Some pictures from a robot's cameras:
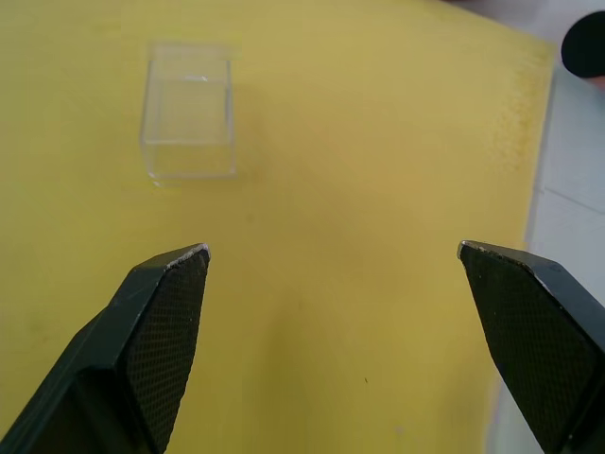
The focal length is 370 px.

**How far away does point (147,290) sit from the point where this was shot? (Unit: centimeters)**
approx. 6.7 centimeters

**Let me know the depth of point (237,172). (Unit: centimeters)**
approx. 16.3 centimeters

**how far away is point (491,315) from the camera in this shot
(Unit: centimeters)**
approx. 8.7 centimeters

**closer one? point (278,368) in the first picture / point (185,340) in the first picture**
point (185,340) in the first picture

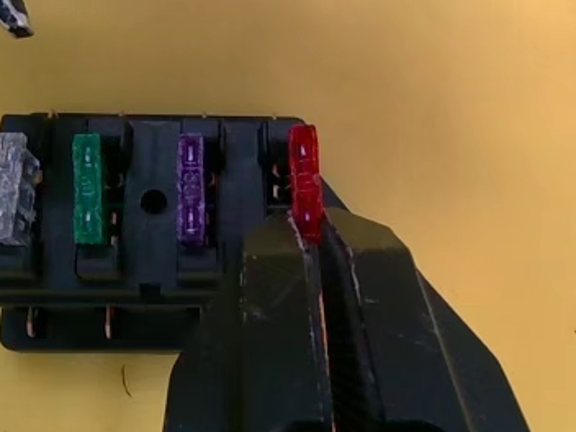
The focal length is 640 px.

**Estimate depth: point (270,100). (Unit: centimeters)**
approx. 15.5 centimeters

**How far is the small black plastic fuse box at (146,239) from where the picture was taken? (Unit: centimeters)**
approx. 13.0 centimeters

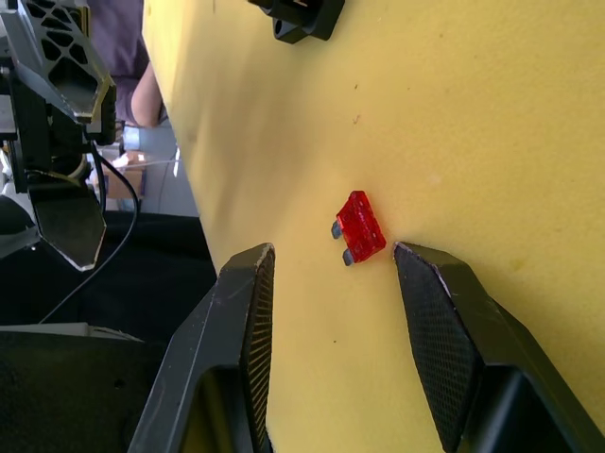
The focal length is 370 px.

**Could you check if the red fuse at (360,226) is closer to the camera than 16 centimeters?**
yes

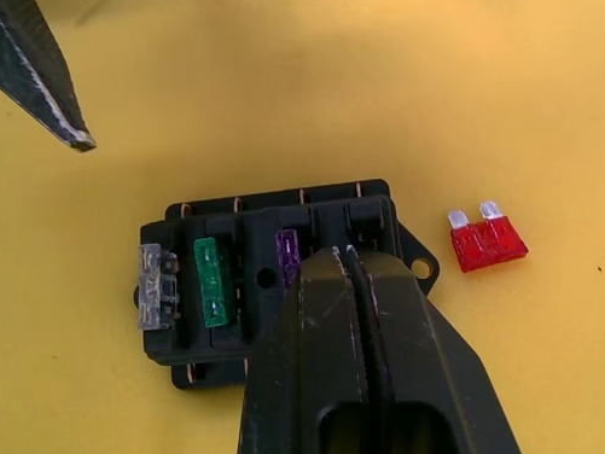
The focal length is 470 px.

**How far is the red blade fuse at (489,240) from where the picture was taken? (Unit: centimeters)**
approx. 13.4 centimeters

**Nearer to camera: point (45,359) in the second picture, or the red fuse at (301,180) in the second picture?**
the red fuse at (301,180) in the second picture

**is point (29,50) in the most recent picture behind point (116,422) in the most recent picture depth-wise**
no

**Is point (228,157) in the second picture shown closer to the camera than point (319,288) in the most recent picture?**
no

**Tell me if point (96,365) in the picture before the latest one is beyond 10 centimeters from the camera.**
yes

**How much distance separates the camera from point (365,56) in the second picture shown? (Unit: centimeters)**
approx. 15.9 centimeters

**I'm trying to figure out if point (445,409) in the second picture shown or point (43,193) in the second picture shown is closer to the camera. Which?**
point (445,409) in the second picture shown

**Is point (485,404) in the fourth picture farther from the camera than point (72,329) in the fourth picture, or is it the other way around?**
point (72,329) in the fourth picture

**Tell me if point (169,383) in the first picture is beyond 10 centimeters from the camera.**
no

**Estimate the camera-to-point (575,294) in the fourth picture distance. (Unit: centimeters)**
approx. 12.8 centimeters

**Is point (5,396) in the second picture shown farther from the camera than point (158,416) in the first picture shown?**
yes

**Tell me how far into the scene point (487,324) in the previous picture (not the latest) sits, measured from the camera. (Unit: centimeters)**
approx. 6.3 centimeters

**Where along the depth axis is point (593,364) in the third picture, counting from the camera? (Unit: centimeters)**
approx. 6.7 centimeters

